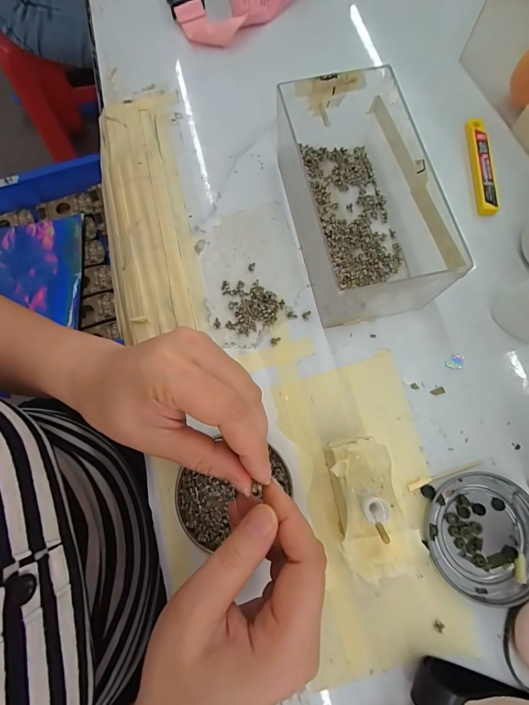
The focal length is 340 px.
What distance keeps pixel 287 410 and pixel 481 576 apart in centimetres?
16.8

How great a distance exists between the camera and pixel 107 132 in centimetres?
34.1

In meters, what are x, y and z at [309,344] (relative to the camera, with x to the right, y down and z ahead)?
(0.036, -0.007, 0.276)

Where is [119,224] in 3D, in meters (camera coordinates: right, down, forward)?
(-0.129, -0.113, 0.303)

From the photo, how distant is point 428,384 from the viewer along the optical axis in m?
0.266

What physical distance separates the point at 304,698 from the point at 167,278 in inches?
12.13

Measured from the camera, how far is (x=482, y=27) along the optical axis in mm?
330

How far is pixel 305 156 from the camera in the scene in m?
0.308

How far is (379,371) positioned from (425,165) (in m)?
0.150

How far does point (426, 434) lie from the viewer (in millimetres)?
256

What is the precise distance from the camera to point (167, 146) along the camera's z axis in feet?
1.093

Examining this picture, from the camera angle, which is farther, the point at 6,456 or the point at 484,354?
the point at 484,354

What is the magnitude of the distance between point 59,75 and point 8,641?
59.09 inches

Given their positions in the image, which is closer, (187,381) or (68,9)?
(187,381)

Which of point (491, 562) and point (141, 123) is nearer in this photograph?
point (491, 562)

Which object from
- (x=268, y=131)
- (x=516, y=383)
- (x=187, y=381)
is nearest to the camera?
(x=187, y=381)

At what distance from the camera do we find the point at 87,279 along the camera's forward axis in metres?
0.599

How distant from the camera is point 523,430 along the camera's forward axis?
0.255 meters

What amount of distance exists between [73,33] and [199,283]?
79.1 cm

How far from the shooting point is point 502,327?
0.277 metres

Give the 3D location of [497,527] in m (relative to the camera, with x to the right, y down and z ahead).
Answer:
(0.162, 0.121, 0.237)

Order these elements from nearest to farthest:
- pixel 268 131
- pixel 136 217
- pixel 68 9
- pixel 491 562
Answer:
1. pixel 491 562
2. pixel 136 217
3. pixel 268 131
4. pixel 68 9

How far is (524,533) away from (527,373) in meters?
0.116
